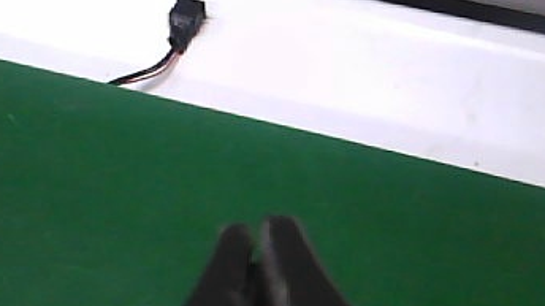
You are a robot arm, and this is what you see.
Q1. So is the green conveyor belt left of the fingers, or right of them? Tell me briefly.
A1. Left, no doubt.

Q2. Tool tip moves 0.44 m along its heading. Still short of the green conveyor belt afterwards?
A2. no

